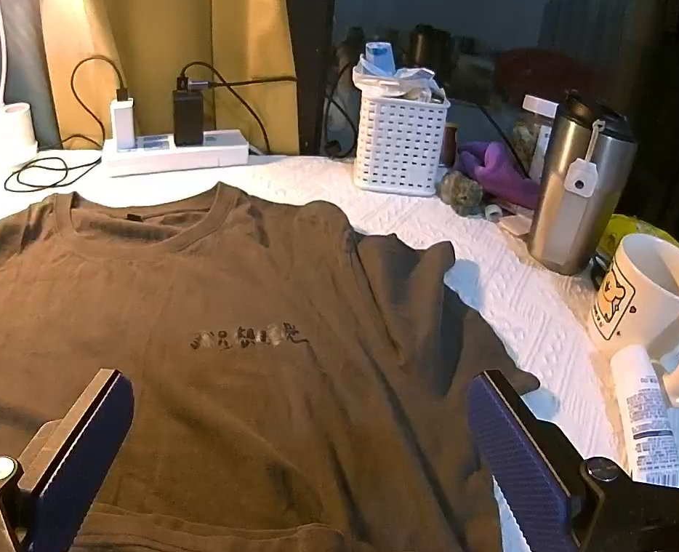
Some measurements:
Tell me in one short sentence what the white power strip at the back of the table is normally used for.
It is used to supply electricity to several plugged-in devices at once.

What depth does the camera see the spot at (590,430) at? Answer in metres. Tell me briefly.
The depth is 0.26 meters.

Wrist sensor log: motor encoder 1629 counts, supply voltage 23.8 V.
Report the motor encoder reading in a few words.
1629 counts

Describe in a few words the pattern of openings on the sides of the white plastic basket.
Rows of small holes in a grid

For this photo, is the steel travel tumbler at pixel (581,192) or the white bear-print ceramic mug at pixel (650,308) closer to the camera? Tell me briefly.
The closer one is the white bear-print ceramic mug.

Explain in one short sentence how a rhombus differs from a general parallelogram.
A rhombus has four sides of equal length, while a general parallelogram only needs its opposite sides to be equal.

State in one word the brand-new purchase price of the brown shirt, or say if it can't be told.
Unknown

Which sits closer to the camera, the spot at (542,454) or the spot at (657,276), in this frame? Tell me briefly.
The spot at (542,454) sits closer.

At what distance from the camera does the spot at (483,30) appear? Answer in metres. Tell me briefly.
The depth is 0.57 meters.

